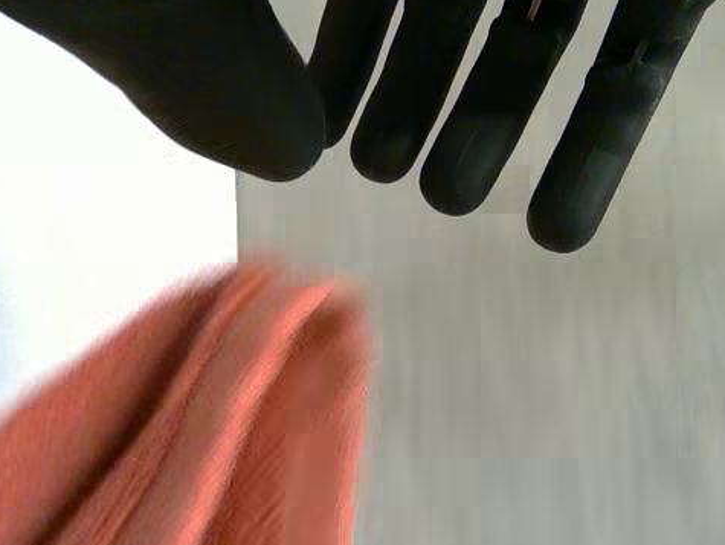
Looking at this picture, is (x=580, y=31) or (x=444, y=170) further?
(x=580, y=31)

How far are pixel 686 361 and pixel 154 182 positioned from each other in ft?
1.632

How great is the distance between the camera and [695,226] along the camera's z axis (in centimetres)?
59.0

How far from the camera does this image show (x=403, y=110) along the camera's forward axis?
140 mm

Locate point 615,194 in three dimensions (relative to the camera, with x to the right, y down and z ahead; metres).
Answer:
(0.264, -0.081, 0.616)

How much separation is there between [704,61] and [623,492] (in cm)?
46.9

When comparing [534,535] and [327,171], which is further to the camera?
[327,171]

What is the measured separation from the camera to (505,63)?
13.4 cm

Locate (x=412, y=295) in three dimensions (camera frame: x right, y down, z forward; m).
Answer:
(0.052, 0.023, 0.624)

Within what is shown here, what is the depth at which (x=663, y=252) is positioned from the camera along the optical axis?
0.588m

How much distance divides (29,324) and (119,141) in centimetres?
17.7

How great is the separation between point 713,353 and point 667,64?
0.516 metres

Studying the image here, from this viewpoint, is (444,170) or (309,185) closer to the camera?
(444,170)

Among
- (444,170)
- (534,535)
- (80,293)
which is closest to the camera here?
(444,170)

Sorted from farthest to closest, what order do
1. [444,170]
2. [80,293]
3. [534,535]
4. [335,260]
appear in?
[335,260] > [534,535] > [80,293] > [444,170]

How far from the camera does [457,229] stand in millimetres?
637

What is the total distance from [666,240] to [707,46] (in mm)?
246

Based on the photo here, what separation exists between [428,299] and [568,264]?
0.146 meters

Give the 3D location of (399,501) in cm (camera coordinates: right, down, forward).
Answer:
(3.4, 20.9, 56.3)

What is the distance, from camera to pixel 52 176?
355mm

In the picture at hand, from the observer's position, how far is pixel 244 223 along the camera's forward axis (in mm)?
687

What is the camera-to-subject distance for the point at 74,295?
0.358 meters

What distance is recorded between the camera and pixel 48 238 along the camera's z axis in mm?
341
